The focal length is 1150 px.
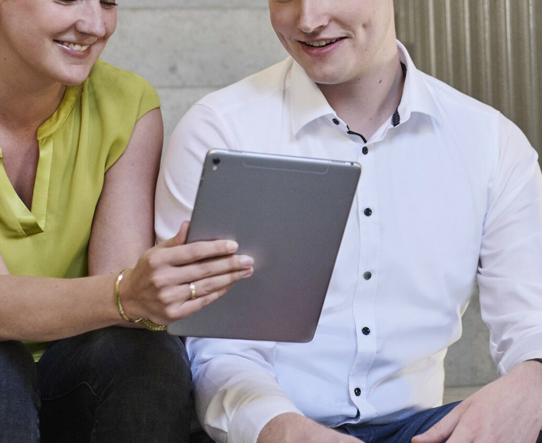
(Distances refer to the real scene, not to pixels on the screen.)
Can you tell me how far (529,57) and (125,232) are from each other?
2.30ft

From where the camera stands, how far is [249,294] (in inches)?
45.8

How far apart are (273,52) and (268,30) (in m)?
0.05

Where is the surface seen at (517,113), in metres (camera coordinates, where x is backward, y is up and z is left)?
(-1.78, 0.17, -0.38)

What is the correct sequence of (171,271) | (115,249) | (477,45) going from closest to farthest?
(171,271)
(115,249)
(477,45)

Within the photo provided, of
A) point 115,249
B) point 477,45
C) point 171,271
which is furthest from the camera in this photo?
point 477,45

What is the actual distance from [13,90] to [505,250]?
2.13 ft

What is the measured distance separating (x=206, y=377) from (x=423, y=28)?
1.08 metres

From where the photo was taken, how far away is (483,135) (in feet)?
4.70

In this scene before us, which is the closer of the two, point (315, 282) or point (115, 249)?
point (315, 282)

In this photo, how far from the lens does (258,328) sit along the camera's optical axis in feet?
3.94

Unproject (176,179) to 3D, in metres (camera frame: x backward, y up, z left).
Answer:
(-1.39, 0.05, 0.11)

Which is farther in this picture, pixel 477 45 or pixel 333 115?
pixel 477 45

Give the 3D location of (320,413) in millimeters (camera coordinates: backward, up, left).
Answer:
(-1365, -225, -58)

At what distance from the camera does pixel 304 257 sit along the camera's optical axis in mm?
1143

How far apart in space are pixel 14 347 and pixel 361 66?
0.52 meters

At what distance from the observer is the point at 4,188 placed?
1425 millimetres

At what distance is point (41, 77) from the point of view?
145 cm

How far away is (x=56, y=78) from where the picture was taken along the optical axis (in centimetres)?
141

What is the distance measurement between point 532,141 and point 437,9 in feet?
1.55

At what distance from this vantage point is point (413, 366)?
4.61ft

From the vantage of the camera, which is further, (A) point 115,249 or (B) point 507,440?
(A) point 115,249

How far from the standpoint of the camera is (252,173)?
3.46ft
